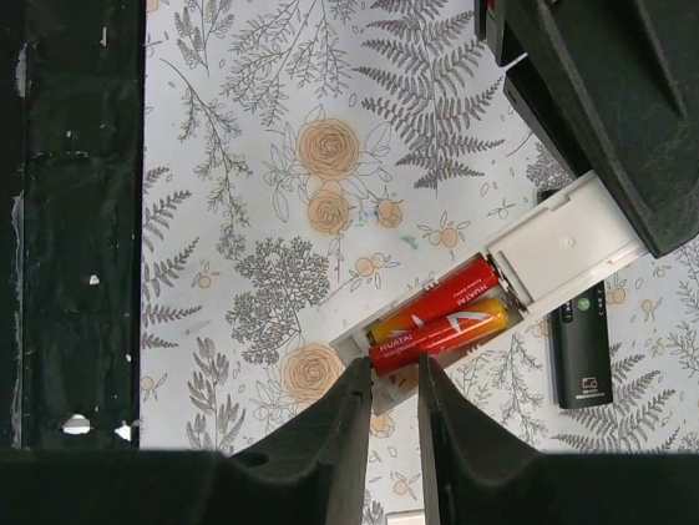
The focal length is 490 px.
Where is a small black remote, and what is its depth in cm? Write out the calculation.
Pixel: (580, 333)
Opposite edges: (553, 348), (608, 343)
Size in the image = √((608 - 553)² + (348 - 343)²) = 55 px
Real size ≈ 3.8 cm
Depth = focal length × real size / size in the image = 490 × 3.8 / 55 = 33.9 cm
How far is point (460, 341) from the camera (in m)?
0.15
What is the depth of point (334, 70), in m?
0.32
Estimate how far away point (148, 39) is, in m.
0.30
